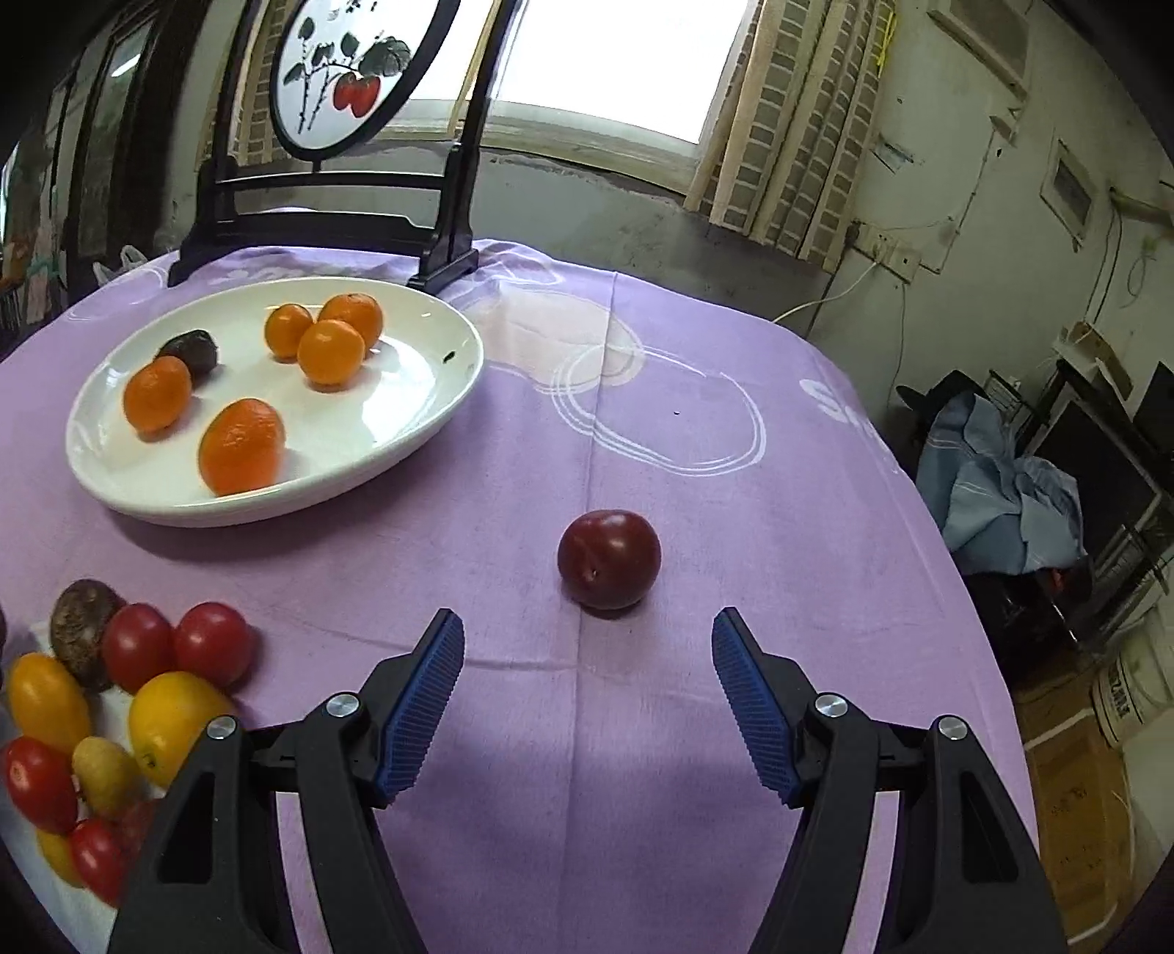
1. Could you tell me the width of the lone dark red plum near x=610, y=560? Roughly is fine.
Approximately 4 cm.
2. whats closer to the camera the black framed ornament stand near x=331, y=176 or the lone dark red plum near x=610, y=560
The nearer one is the lone dark red plum.
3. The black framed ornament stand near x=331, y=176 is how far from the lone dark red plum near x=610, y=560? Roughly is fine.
They're about 46 cm apart.
